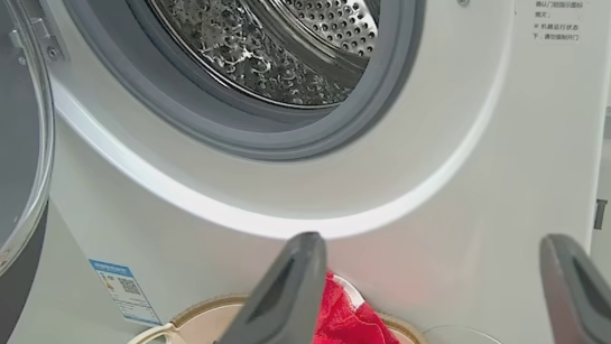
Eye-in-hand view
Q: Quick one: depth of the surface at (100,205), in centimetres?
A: Approx. 58.9 centimetres
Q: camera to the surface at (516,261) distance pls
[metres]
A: Approx. 0.404 metres
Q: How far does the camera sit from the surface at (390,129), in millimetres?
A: Approx. 411 millimetres
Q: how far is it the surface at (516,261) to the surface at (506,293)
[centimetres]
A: Approx. 3.7 centimetres
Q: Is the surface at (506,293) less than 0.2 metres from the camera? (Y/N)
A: N
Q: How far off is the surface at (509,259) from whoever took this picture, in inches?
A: Approx. 16.0 inches
